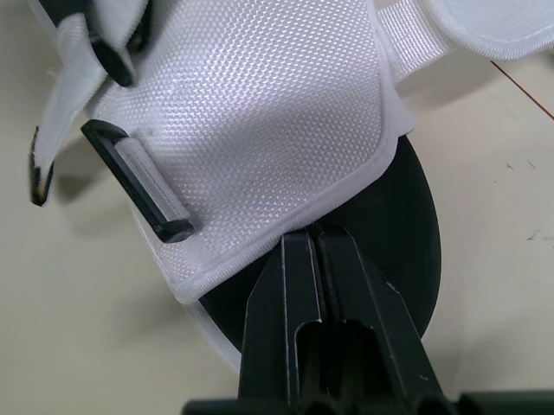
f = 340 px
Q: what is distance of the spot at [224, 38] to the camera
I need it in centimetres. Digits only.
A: 9.4
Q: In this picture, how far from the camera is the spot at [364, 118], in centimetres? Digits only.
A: 9.8
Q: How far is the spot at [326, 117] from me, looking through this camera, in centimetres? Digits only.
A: 9.6
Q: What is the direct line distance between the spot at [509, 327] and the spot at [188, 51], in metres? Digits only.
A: 0.134
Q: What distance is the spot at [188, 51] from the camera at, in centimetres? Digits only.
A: 9.4
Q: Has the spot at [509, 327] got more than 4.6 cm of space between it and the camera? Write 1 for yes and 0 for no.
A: 1
